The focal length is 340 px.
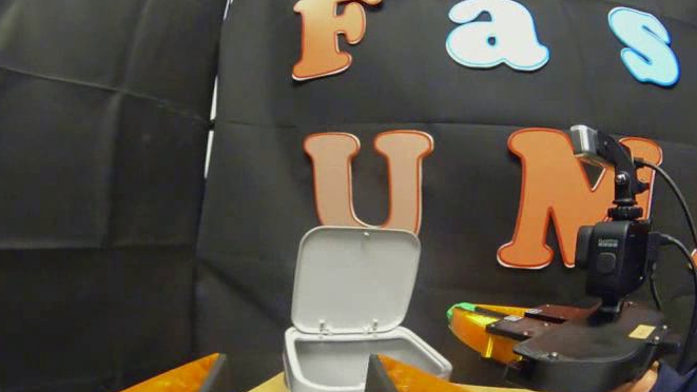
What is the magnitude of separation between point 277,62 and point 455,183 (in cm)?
67.5

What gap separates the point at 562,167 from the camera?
2.041ft

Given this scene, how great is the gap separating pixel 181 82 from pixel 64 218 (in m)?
0.556

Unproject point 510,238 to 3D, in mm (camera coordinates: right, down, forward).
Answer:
(365, 105, 690)

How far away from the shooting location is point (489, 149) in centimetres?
69.7

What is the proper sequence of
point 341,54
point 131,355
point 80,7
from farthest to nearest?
point 341,54
point 131,355
point 80,7

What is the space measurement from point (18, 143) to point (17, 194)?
11.7 cm

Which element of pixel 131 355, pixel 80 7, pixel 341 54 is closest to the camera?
pixel 80 7

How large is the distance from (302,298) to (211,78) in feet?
2.769

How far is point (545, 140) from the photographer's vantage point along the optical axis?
63.5 centimetres

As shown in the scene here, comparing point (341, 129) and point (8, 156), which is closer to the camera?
point (8, 156)

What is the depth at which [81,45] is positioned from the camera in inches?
20.58

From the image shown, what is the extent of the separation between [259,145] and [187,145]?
216mm

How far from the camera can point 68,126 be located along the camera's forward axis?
0.528 m

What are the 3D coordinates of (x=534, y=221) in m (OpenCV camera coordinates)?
(0.409, 0.062, 0.661)

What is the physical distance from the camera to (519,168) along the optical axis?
2.198 feet

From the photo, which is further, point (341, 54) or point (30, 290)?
point (341, 54)

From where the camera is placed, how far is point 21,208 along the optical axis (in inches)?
16.91

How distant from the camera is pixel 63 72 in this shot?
0.494 m

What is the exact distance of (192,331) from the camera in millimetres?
904

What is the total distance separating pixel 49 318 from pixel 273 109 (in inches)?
34.51

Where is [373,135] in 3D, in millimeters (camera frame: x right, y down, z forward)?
(65, -168, 820)

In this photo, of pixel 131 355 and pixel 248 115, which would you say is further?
pixel 248 115
